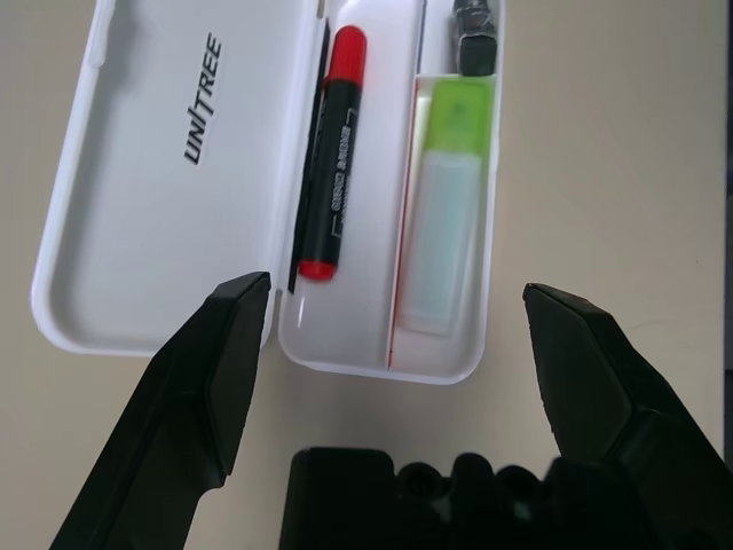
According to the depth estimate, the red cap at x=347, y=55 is 22 centimeters from the camera.
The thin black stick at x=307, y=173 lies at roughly 21 centimeters from the camera.
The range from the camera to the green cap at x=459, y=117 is 20 centimeters.
